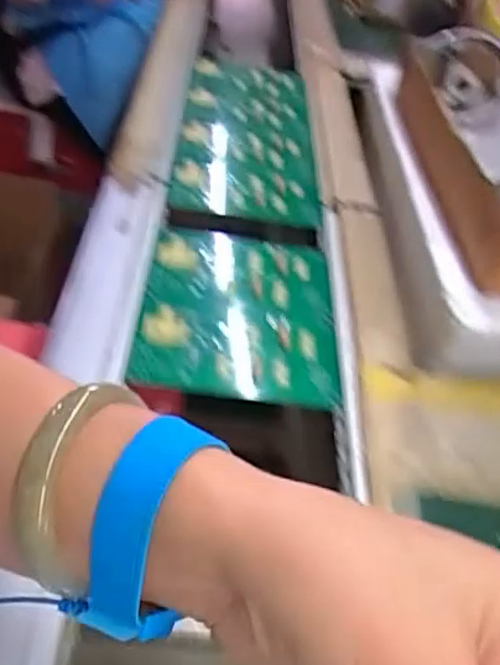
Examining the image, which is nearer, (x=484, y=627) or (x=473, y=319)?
(x=484, y=627)

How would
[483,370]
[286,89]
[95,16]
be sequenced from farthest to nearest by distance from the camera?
[95,16]
[286,89]
[483,370]

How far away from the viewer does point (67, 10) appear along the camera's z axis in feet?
4.279

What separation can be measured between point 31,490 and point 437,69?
613mm

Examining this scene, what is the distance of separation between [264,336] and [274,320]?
19 millimetres

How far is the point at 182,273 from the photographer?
51.3cm

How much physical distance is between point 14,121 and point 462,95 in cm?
105.0

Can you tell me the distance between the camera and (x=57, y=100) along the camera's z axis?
1.329m

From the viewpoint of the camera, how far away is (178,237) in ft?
1.813

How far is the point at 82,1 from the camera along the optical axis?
1.254 m

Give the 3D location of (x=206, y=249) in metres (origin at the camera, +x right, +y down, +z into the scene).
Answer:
(-0.034, -0.065, 0.540)

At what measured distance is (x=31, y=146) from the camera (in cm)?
145.2

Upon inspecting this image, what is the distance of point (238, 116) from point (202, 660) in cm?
57.7

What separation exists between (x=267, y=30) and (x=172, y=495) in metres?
1.530

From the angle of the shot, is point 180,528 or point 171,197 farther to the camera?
point 171,197

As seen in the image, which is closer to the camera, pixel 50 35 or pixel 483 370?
pixel 483 370

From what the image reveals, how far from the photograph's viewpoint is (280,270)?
0.532 meters

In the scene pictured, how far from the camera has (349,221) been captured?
0.590m

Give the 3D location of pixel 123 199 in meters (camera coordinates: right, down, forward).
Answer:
(-0.099, -0.104, 0.542)

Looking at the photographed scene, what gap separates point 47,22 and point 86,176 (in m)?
0.305

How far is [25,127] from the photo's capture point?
4.755 ft

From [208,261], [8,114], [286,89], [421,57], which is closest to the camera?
[208,261]

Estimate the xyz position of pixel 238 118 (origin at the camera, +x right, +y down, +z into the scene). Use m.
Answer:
(-0.013, -0.240, 0.773)
